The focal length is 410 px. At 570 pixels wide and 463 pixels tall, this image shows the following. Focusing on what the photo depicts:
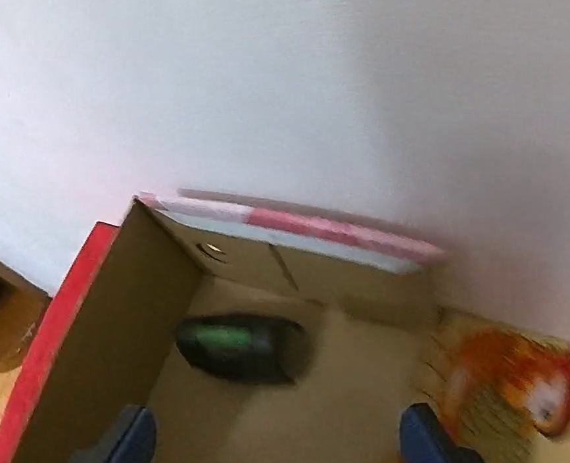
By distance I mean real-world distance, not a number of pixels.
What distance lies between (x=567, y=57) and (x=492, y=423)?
0.630ft

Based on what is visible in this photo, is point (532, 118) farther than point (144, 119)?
No

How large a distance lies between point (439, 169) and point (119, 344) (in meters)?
0.187

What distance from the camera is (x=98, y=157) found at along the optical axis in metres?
0.241

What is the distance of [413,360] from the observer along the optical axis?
221 mm

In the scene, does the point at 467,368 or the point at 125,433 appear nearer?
the point at 125,433

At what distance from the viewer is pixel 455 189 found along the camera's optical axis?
0.147 m

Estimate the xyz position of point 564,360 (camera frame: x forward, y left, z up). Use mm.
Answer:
(194, -170, -70)

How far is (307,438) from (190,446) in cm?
7.3

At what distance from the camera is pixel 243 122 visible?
16.8 cm

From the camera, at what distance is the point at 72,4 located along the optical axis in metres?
0.136

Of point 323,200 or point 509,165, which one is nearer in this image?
point 509,165

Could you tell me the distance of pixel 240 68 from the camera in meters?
0.142

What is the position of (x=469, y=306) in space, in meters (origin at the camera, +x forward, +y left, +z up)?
(0.211, -0.105, -0.039)

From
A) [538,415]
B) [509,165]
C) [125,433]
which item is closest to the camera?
[125,433]

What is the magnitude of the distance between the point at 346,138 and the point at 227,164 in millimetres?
69

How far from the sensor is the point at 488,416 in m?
0.191

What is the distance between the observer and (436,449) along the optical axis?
8.0 cm

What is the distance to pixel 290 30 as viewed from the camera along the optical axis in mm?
121

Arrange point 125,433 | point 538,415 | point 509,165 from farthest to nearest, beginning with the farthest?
point 538,415, point 509,165, point 125,433

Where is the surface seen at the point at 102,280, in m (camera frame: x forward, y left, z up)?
(0.197, 0.095, -0.023)

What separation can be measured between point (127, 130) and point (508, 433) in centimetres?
26.9
